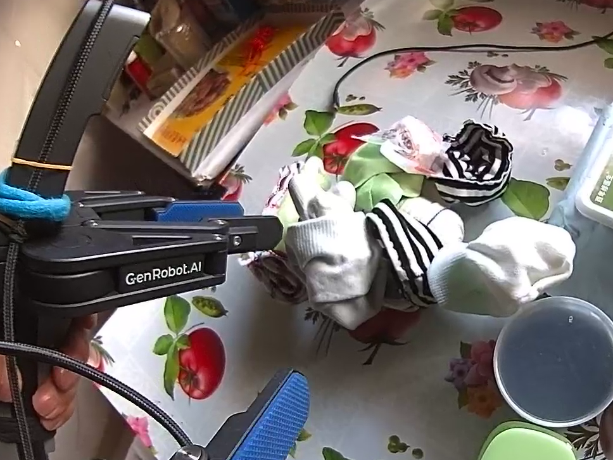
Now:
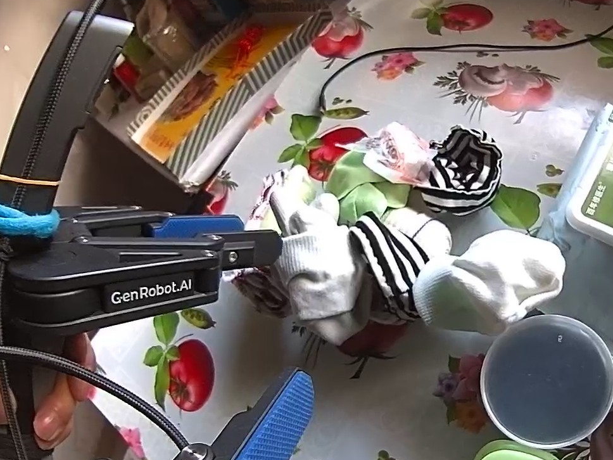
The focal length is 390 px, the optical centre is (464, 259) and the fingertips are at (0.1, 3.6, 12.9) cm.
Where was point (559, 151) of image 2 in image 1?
[567, 147]
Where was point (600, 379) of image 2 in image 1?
[610, 359]
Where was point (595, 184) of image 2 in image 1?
[603, 174]
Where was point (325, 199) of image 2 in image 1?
[342, 186]
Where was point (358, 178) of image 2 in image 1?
[373, 168]
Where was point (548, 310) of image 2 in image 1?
[559, 293]
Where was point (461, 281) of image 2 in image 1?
[476, 263]
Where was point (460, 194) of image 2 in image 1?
[472, 185]
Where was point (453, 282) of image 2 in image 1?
[468, 265]
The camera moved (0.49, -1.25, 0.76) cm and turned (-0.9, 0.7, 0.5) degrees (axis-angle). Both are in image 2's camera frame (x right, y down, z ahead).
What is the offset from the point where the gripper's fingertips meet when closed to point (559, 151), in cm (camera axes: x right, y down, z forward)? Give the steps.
Match in image 1: (567, 147)
Lens distortion: too large to triangulate
Estimated depth: about 31.8 cm
Right of the camera: about 8.1 cm
Down from the camera: about -9.2 cm
From the fingertips = (right, down, depth) - fingertips = (8.1, -9.2, 31.8) - (0.1, 3.6, 12.9) = (8.0, -12.8, 18.9) cm
Would the fingertips close on that exact spot? no
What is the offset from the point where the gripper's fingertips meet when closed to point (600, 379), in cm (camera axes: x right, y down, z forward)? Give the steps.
Match in image 1: (610, 359)
Lens distortion: too large to triangulate
Estimated depth: about 18.4 cm
Right of the camera: about 6.9 cm
Down from the camera: about 6.1 cm
From the fingertips = (right, down, depth) - fingertips = (6.9, 6.1, 18.4) - (0.1, 3.6, 12.9) = (6.8, 2.5, 5.5) cm
Would the fingertips close on that exact spot? no
